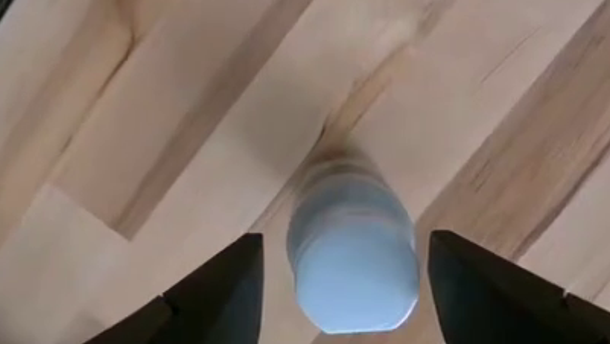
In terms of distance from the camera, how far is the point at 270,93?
199 millimetres

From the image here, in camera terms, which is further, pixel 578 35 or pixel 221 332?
pixel 578 35

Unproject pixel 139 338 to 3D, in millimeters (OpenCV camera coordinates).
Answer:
(-21, 21, 62)

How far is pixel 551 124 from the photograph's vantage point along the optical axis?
0.197 meters

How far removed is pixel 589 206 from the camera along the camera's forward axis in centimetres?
20.2

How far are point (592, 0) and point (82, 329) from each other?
25.2 centimetres

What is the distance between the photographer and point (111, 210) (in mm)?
209

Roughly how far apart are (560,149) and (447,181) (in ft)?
0.154

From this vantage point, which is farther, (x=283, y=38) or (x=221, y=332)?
(x=283, y=38)

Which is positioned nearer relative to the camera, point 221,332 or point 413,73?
point 221,332

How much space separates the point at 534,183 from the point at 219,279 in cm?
16.3

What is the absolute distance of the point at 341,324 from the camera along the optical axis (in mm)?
129

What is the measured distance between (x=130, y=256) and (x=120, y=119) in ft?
0.192

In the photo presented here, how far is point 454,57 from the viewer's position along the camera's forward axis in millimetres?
194

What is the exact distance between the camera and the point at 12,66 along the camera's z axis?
0.200 meters

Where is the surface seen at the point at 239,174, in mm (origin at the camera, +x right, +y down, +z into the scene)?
(-27, 1, 205)

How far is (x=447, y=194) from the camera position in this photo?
0.203 metres

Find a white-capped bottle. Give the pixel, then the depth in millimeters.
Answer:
(353, 256), 128 millimeters
